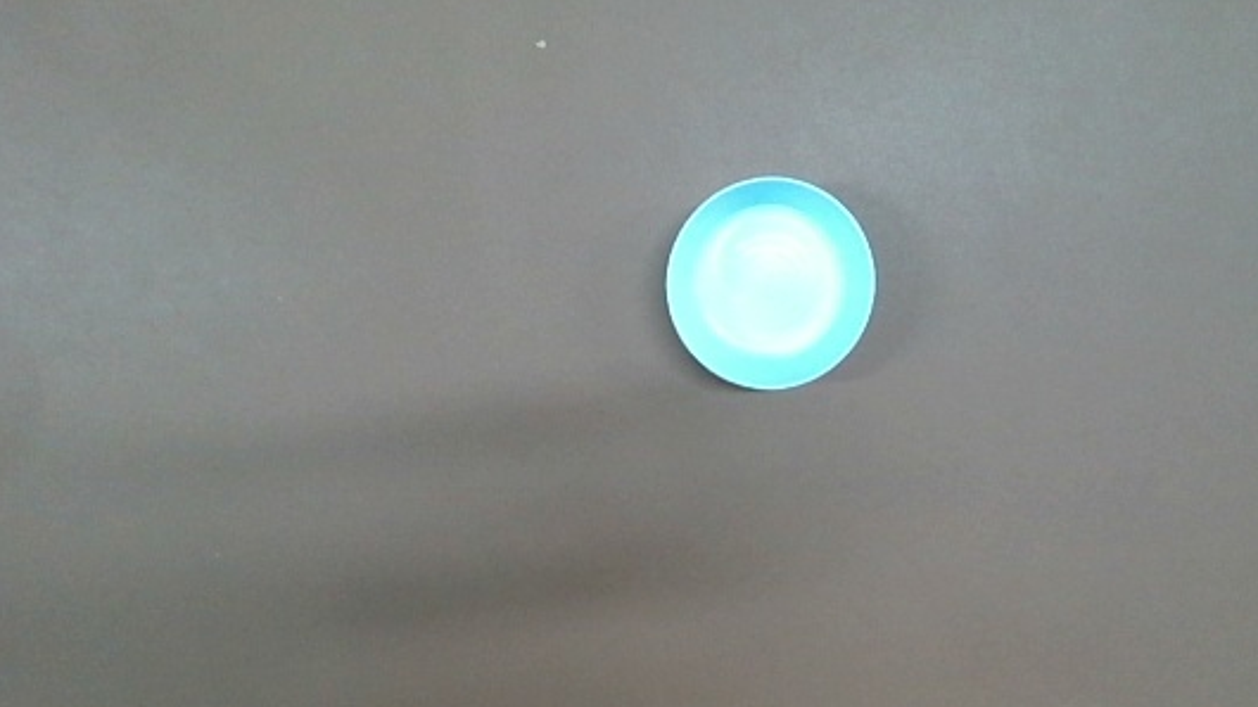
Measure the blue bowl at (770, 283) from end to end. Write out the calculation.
Physical size ~ 12.7 cm
Opposite edges: (694, 360), (845, 209)
Size in pixels = sqrt((845 - 694)**2 + (360 - 209)**2) = 214 px
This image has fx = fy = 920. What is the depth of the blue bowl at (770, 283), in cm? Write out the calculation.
Depth = focal length * physical size / size in pixels = 920 * 12.7 / 214 = 54.6 cm
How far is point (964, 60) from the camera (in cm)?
53.3
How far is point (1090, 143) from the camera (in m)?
0.541
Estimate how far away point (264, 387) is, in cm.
59.5
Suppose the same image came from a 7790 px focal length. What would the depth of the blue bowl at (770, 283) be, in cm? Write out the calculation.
Depth = focal length * physical size / size in pixels = 7790 * 12.7 / 214 = 462.3 cm
